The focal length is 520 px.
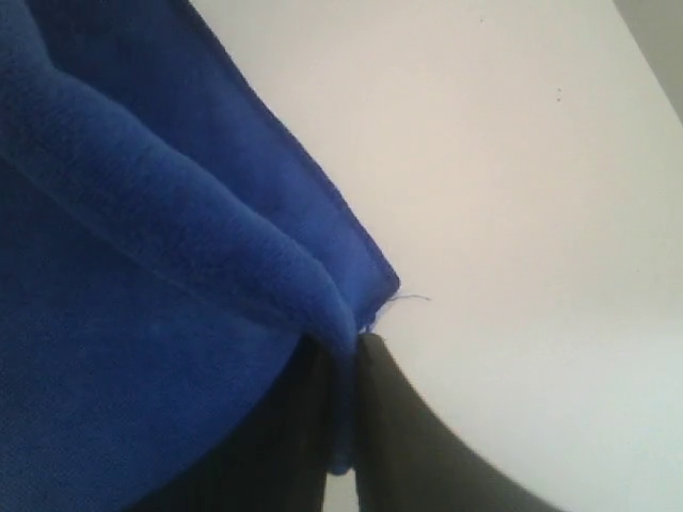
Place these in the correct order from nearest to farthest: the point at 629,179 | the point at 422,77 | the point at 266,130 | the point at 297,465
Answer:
the point at 297,465 → the point at 266,130 → the point at 422,77 → the point at 629,179

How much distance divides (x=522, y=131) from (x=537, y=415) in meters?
0.143

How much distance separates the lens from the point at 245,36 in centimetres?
21.9

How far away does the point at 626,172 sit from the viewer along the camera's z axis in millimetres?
311

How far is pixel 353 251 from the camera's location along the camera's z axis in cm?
22.0

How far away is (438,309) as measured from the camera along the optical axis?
23.6 centimetres

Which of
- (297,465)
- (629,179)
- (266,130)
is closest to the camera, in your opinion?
(297,465)

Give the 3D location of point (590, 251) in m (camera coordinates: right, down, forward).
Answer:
(0.135, 0.009, 0.285)

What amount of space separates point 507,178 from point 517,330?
3.00 inches

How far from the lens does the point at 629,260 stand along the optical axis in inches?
11.72

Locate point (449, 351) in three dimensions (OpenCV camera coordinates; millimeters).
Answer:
(49, 52, 234)

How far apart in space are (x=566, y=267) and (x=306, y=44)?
172mm

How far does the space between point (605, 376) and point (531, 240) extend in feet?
0.262

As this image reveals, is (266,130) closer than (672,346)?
Yes

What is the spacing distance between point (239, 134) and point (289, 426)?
14.9 centimetres

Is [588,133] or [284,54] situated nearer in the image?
[284,54]

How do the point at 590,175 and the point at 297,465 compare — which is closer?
the point at 297,465

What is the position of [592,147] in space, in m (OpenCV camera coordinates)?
(0.144, -0.049, 0.302)

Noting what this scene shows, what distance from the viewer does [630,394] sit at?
278 mm

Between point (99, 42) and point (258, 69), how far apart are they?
0.197ft

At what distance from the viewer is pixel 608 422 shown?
0.879 feet

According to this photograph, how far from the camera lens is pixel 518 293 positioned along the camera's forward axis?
0.846 ft

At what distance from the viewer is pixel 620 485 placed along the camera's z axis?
0.864ft
